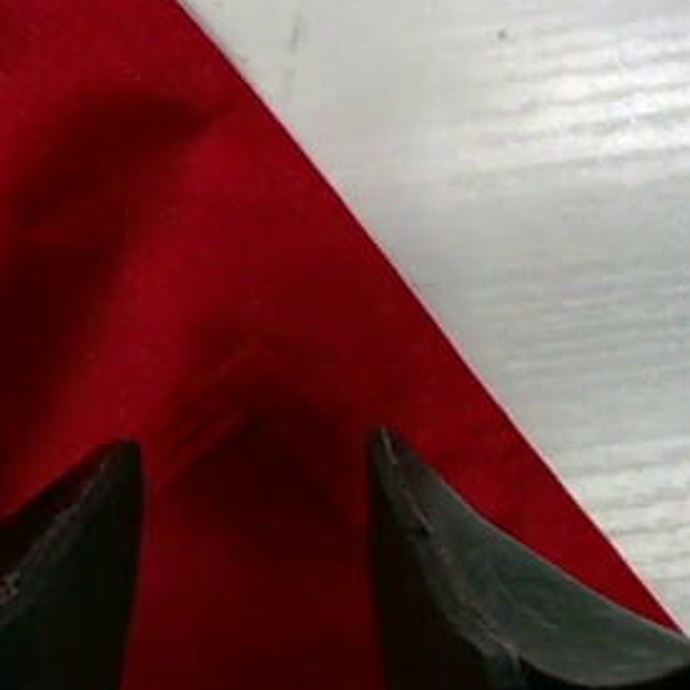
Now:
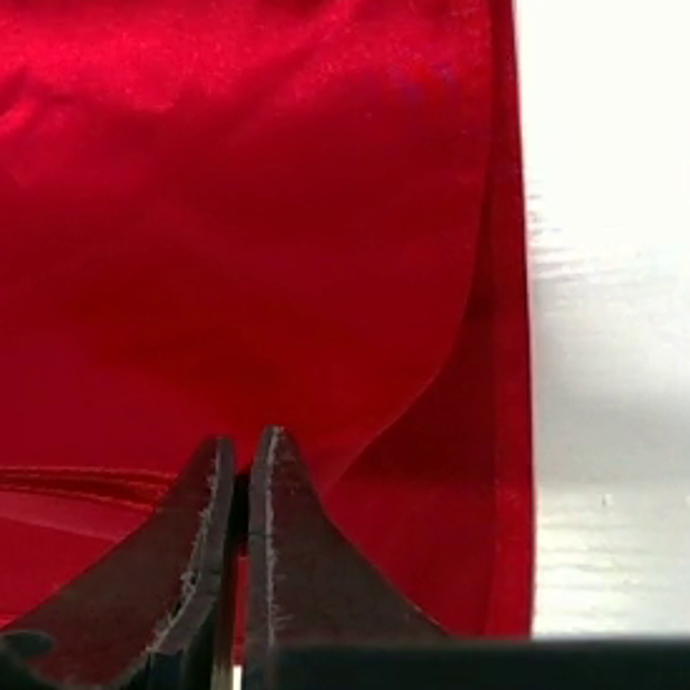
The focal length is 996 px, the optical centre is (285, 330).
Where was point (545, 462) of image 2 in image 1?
out of view
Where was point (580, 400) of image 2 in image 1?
out of view
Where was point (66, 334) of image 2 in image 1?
out of view
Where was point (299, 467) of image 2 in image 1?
on the gripper
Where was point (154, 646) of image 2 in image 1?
on the gripper
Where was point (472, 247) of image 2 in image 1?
out of view
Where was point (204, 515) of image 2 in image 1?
on the gripper
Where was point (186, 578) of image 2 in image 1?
on the gripper
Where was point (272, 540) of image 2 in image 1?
on the gripper
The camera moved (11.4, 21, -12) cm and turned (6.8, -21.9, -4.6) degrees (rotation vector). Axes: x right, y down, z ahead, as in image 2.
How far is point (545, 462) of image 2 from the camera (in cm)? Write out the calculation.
In image 1: out of view, so can't triangulate
Depth ≈ 23.1 cm
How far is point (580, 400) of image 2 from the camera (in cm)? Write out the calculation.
In image 1: out of view, so can't triangulate
Depth ≈ 22.7 cm
